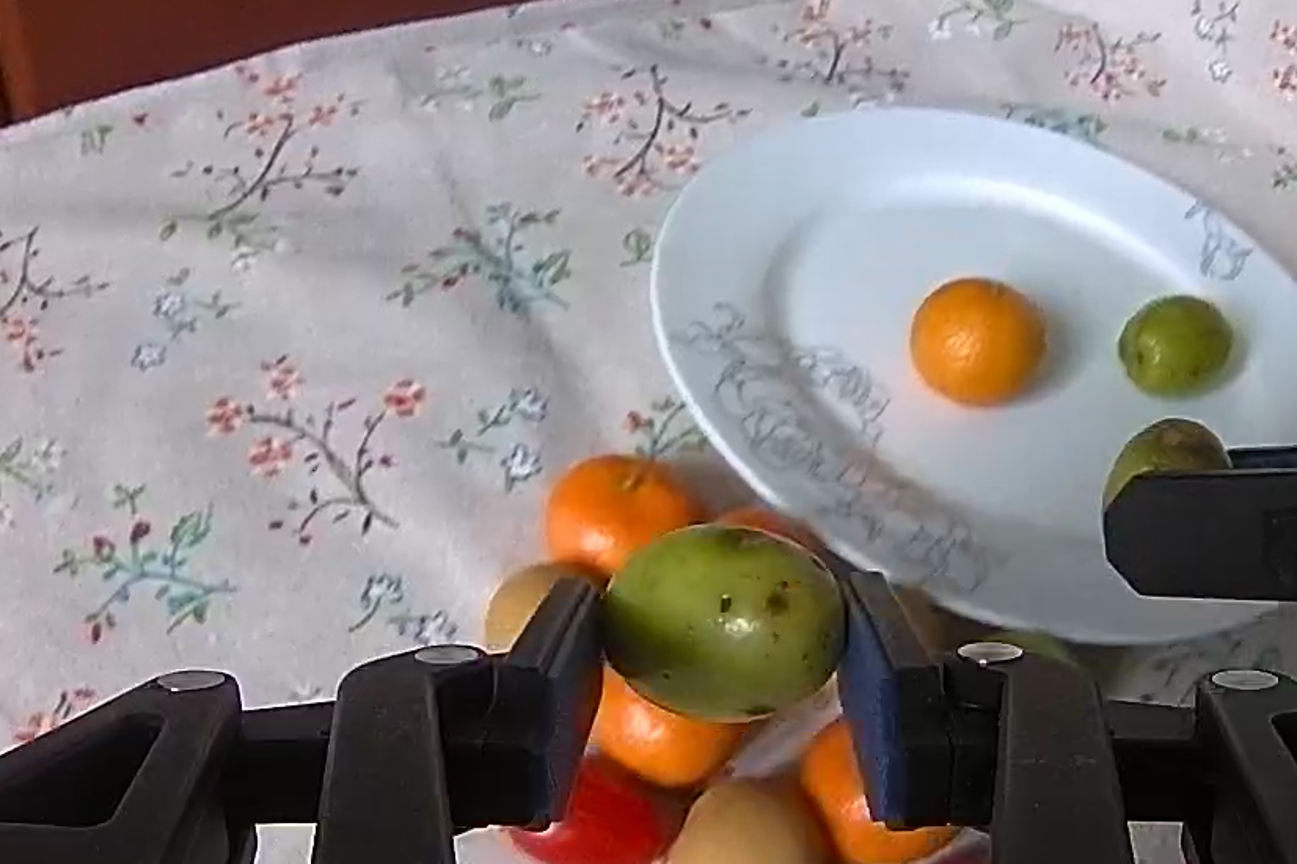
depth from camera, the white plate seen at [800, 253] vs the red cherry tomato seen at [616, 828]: farther
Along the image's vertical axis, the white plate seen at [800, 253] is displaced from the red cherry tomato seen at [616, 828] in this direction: up.
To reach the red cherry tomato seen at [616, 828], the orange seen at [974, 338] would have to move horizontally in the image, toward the left.
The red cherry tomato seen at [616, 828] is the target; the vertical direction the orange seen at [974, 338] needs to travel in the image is down.
